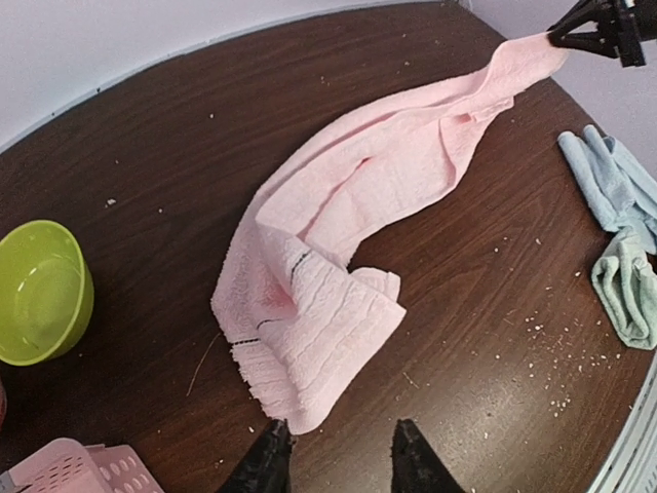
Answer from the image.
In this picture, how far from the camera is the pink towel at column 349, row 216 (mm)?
Around 292 mm
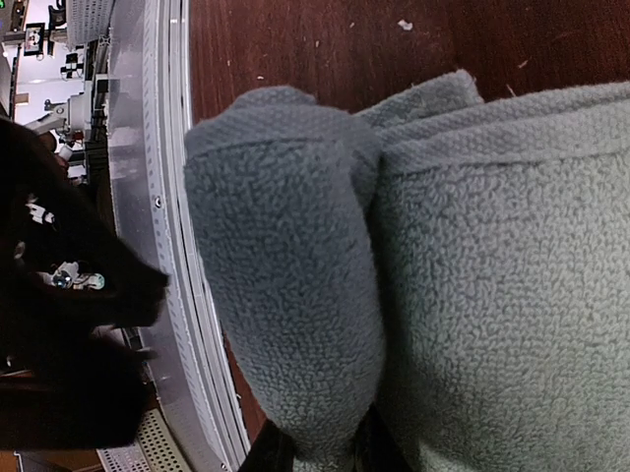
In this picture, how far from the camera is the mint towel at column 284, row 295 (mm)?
Around 57 mm
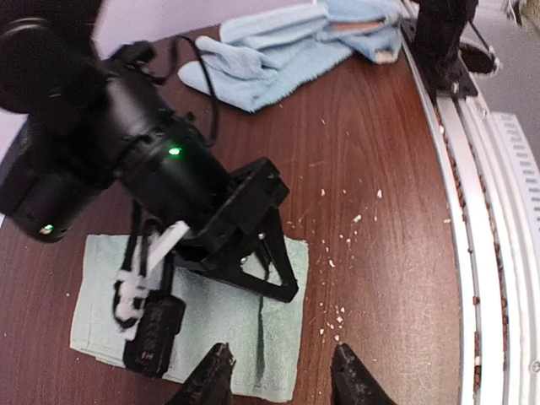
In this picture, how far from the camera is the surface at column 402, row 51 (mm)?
Around 339 mm
